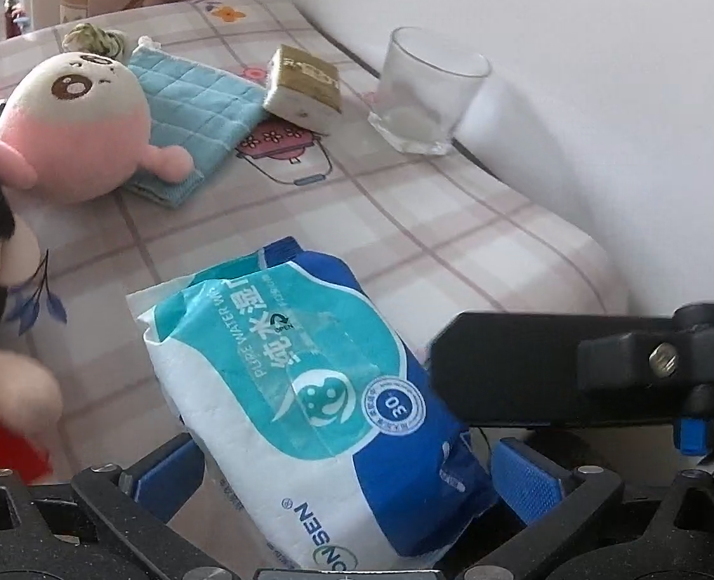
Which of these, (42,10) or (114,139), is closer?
(114,139)

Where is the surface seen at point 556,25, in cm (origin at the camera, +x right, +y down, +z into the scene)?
(13.9, -18.8, 27.4)

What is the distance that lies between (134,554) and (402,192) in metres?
0.268

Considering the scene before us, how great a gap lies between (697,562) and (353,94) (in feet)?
1.247

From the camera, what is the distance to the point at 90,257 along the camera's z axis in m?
0.212

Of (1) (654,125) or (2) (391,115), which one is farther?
(2) (391,115)

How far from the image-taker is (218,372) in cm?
12.6

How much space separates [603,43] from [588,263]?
151 mm

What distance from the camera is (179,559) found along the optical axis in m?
0.062

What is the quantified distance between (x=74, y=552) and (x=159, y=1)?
784 mm

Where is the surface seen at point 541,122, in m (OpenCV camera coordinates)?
(0.135, -0.125, 0.317)

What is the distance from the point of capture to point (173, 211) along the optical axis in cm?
24.4

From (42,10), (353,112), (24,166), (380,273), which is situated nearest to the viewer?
(24,166)

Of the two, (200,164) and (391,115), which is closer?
(200,164)

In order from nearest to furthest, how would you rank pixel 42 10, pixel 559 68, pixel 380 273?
pixel 380 273 < pixel 559 68 < pixel 42 10

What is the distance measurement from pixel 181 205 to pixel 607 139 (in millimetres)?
275

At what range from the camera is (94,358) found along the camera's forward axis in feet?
0.601

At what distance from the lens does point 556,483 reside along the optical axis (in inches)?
3.53

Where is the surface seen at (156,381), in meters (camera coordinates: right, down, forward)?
(-0.085, 0.038, 0.185)

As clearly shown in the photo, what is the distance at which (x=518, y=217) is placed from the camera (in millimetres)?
305

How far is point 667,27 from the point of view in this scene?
21.5 cm

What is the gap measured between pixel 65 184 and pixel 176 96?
0.453 ft

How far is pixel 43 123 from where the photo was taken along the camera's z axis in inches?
6.62
